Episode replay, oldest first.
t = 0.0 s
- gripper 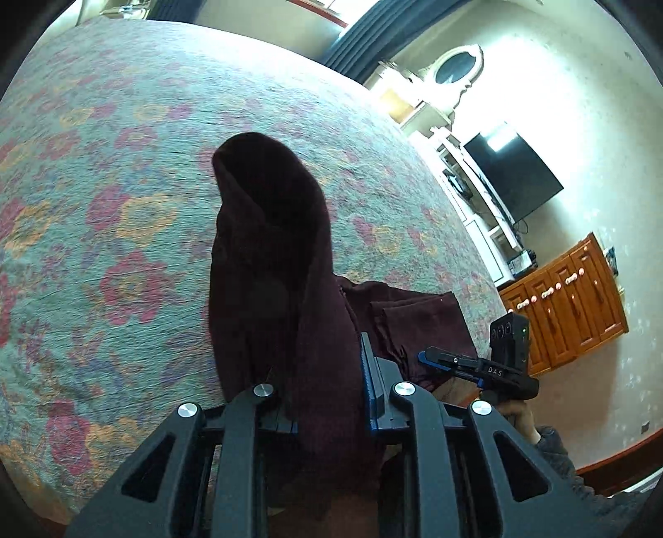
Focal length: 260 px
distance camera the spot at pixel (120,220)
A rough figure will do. 0.18 metres.
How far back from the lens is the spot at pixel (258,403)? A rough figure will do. 0.07 metres.
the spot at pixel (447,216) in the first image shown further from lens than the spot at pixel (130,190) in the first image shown Yes.
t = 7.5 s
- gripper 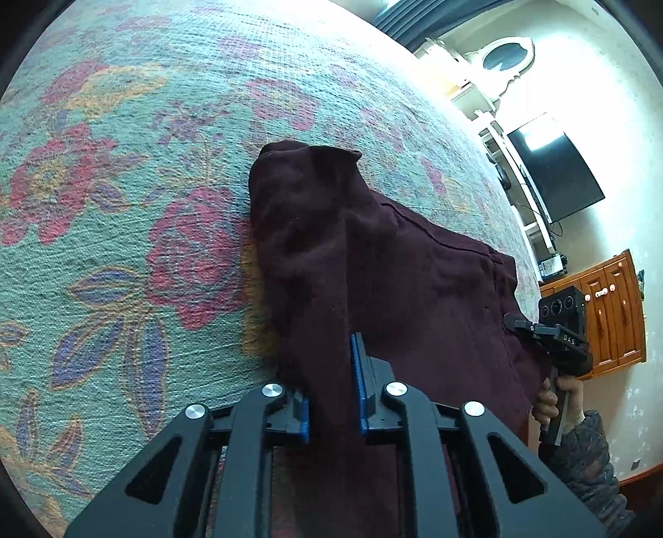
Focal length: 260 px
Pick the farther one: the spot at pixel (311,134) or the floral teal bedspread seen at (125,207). The spot at pixel (311,134).
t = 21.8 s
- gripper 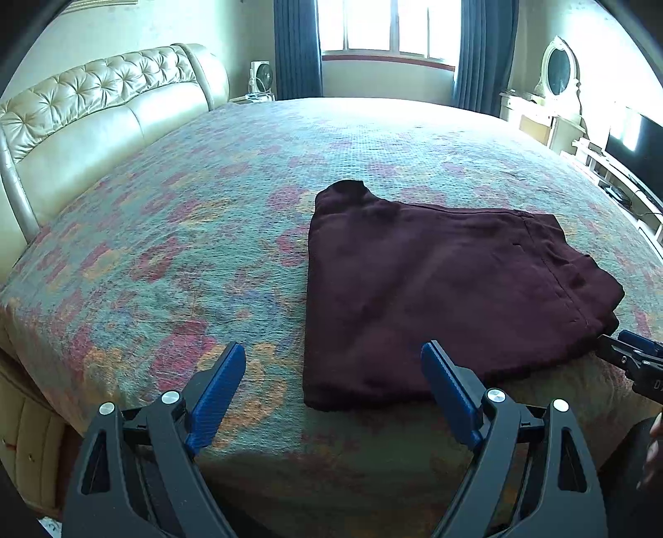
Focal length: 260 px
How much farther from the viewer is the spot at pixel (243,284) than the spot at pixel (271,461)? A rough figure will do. 0.11 metres.
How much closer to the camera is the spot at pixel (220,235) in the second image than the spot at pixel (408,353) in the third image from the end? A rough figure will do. 0.23 metres.
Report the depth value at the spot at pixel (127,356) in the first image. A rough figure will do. 0.14 metres.
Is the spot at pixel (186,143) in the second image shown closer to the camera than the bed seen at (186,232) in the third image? Yes.
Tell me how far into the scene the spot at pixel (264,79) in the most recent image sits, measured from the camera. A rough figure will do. 2.03 metres.
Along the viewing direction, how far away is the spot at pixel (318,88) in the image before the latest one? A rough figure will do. 0.18 metres.
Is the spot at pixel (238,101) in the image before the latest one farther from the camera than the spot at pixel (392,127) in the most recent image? No.
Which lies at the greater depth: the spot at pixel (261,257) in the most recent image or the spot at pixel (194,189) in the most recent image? The spot at pixel (194,189) in the most recent image.
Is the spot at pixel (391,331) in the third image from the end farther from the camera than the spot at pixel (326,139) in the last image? No.
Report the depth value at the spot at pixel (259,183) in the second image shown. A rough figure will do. 0.11 metres.
